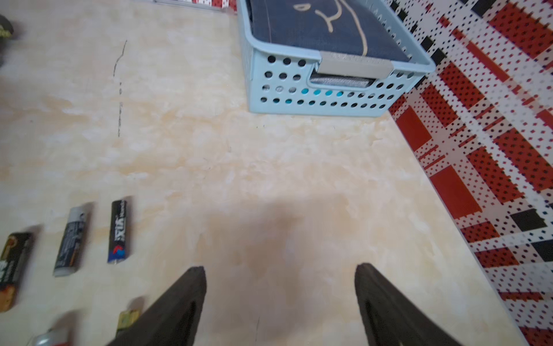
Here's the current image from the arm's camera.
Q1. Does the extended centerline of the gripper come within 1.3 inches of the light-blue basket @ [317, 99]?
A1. no

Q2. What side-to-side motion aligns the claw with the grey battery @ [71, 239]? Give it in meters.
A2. Close to 0.146 meters left.

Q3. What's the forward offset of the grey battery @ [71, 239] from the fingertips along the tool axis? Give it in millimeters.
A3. It's 37 millimeters.

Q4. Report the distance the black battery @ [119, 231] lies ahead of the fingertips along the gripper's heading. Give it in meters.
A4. Still 0.046 meters.

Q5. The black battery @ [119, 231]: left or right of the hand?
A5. My answer: left.

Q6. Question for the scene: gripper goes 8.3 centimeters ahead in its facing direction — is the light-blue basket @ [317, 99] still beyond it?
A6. yes

